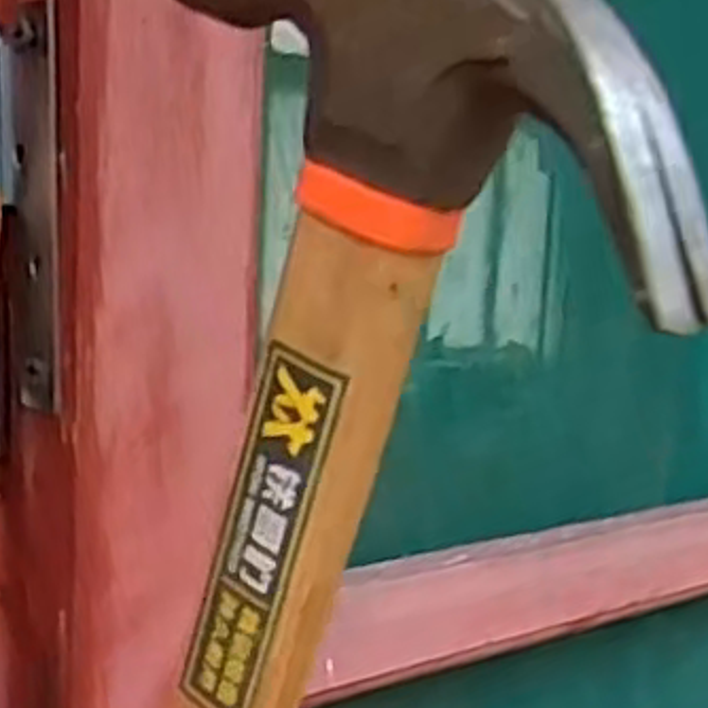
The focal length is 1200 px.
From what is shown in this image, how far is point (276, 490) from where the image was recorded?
208 mm

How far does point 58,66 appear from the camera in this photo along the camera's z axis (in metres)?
0.282

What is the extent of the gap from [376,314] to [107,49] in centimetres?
12.0

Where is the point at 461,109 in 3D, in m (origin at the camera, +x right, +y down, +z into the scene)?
(0.016, -0.036, 0.181)

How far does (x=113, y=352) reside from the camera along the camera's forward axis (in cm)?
28.8

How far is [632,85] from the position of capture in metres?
0.173

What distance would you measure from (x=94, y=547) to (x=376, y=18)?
15.8 centimetres

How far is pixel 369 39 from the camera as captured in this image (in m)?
0.185

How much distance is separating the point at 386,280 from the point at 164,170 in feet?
0.385

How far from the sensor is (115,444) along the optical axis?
0.953 feet

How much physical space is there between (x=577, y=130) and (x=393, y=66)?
0.032 m

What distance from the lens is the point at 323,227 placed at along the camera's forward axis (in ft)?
0.644

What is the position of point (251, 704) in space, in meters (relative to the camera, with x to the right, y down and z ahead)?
(-0.019, 0.065, 0.219)

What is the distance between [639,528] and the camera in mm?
469

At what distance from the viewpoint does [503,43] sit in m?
0.172

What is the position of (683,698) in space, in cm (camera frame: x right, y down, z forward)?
(15.3, 16.0, 55.3)

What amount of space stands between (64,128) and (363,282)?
4.68 inches
